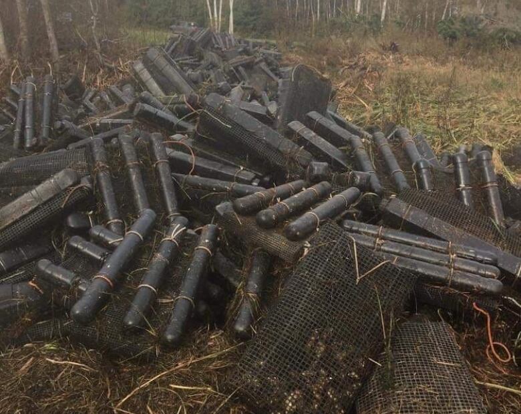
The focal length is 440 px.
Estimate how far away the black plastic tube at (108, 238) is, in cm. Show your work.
Edge pixels: (90, 229), (119, 243)
Physical size ≈ 35.9 cm
Apparent size = √((119 − 90)² + (243 − 229)²) = 32 px
Depth = focal length × physical size / apparent size = 440 × 35.9 / 32 = 493.6 cm
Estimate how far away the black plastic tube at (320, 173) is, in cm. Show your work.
Edge pixels: (306, 172), (331, 172)
Physical size ≈ 32.1 cm
Apparent size = 331 − 306 = 25 px
Depth = focal length × physical size / apparent size = 440 × 32.1 / 25 = 565.0 cm
